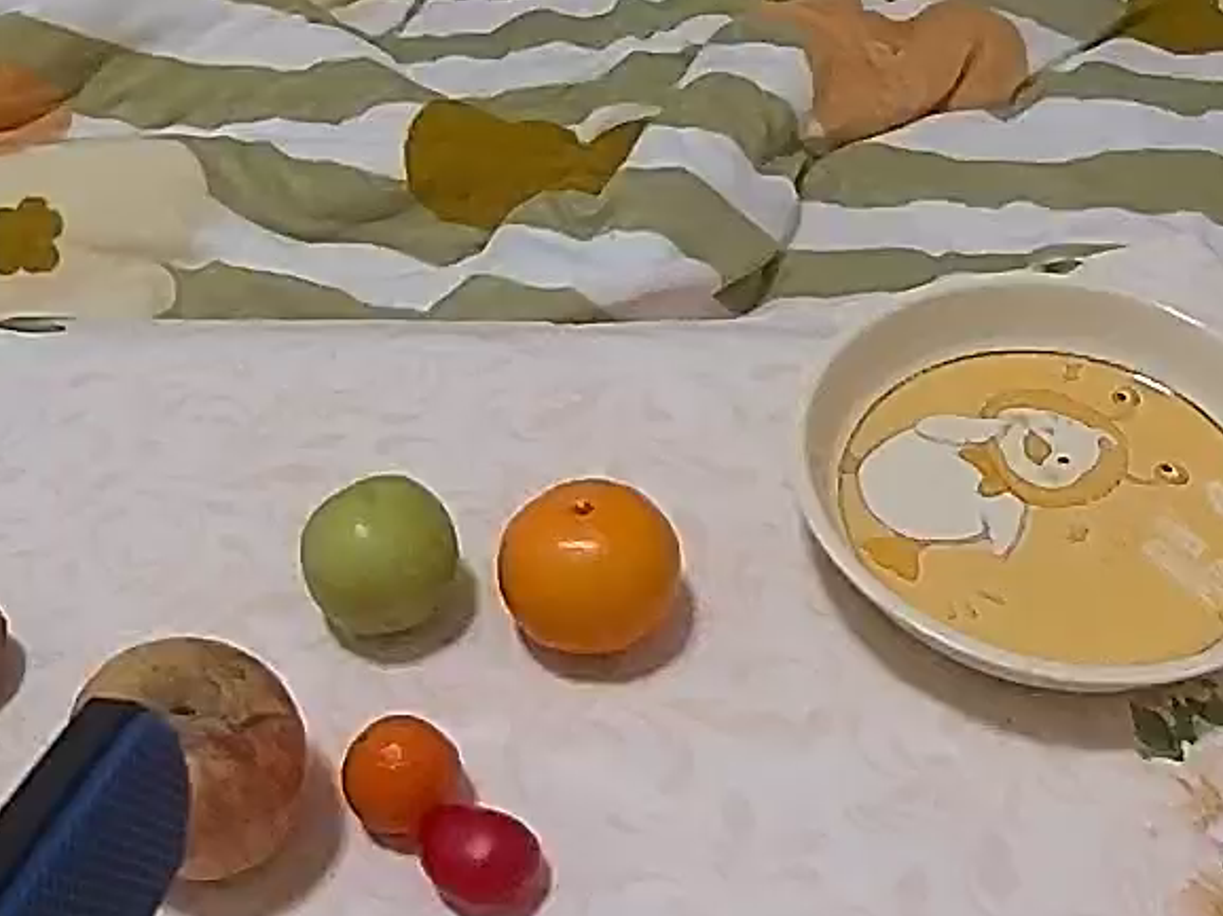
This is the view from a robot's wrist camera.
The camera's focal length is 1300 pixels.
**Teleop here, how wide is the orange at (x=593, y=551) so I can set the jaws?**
6 cm

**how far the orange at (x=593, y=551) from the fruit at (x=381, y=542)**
7 cm

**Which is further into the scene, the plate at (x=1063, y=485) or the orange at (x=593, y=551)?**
The plate

